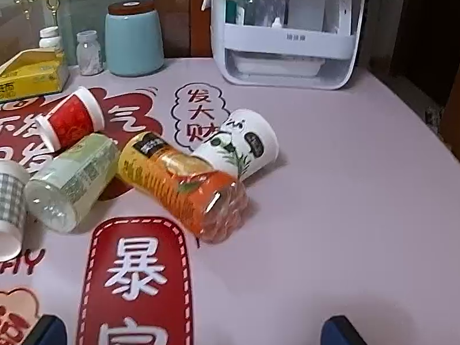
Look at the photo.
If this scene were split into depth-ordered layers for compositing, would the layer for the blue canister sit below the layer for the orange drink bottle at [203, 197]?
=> yes
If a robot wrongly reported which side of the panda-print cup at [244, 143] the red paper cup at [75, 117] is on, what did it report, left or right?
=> right
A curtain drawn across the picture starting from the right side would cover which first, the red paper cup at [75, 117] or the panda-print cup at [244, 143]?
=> the panda-print cup
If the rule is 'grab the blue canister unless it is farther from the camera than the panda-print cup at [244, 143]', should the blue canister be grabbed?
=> no
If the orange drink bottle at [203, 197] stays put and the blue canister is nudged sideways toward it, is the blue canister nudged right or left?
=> right
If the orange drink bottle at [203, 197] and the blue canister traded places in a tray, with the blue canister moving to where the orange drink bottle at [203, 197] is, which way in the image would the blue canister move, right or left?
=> right
